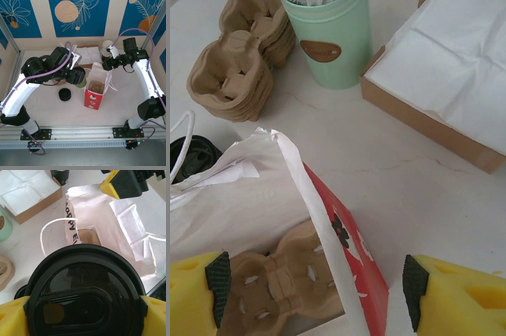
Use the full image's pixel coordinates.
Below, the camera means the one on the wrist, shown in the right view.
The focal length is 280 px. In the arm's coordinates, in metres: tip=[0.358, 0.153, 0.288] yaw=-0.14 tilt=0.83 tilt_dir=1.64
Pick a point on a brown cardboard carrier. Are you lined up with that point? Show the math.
Brown cardboard carrier: pixel (279, 280)
Going straight down, the gripper lands at: (325, 266)
Offset right in the picture: about -0.097 m
Offset up in the picture: about -0.018 m
Picture right, in the arm's axes = (cos(yaw), sin(yaw)) = (cos(-0.14), sin(-0.14)) = (0.990, -0.140)
Picture up, in the arm's axes = (-sin(yaw), cos(yaw)) = (0.140, 0.990)
Move = offset right * picture right + offset up * picture up = -0.097 * (0.990, -0.140) + (-0.018) * (0.140, 0.990) = (-0.099, -0.004) m
New position = tip + move = (0.358, 0.153) + (-0.099, -0.004) = (0.259, 0.149) m
Length of the move = sqrt((-0.099)^2 + (-0.004)^2) = 0.099 m
Lined up (within 0.02 m)? 0.099 >= 0.02, so no
